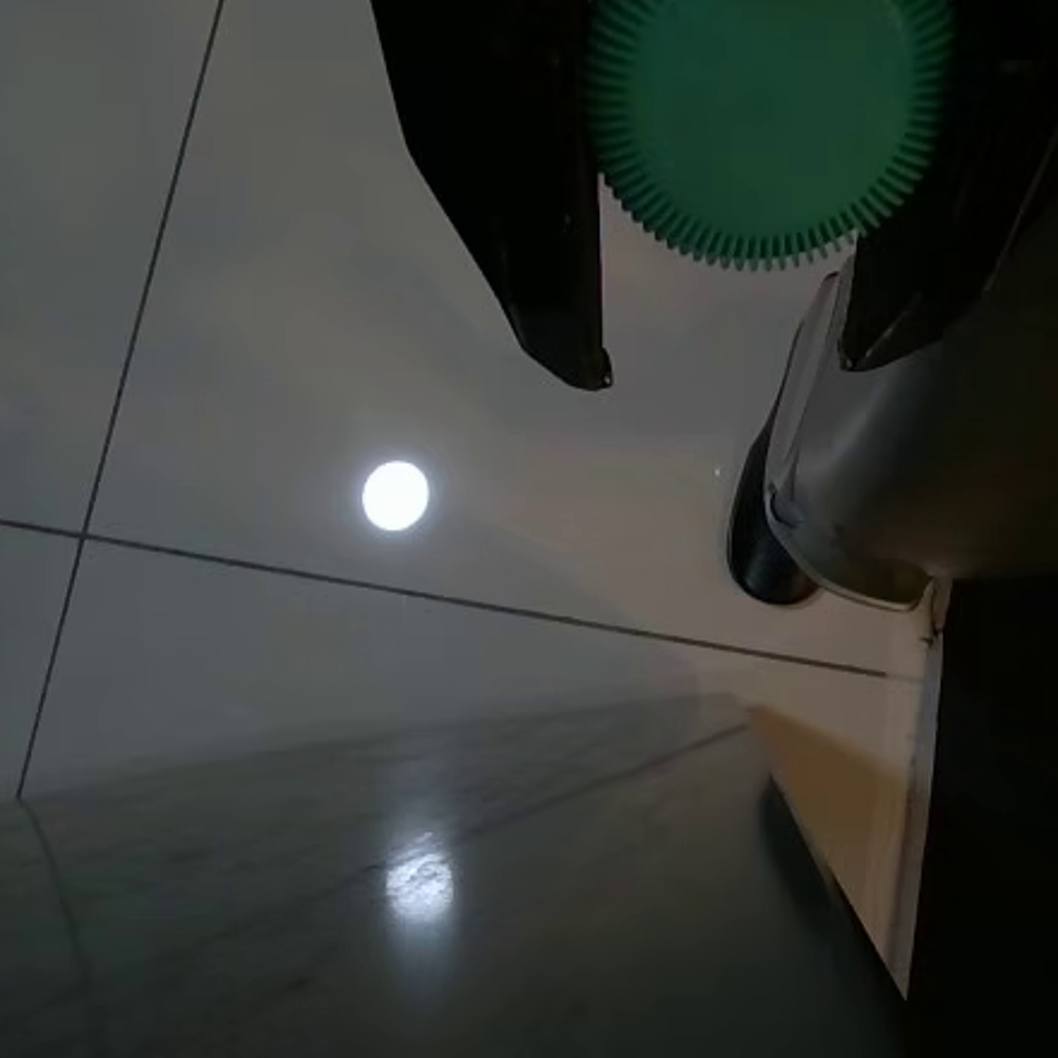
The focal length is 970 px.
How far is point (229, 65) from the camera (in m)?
0.612
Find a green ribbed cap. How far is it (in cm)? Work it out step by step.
Location: (768, 77)
Edge pixels: (588, 87), (944, 87)
Size in the image = 944 − 588 = 356 px
Physical size ≈ 2.8 cm
Depth = focal length × physical size ÷ size in the image = 970 × 2.8 ÷ 356 = 7.6 cm
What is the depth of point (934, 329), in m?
0.099
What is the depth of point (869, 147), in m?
0.080
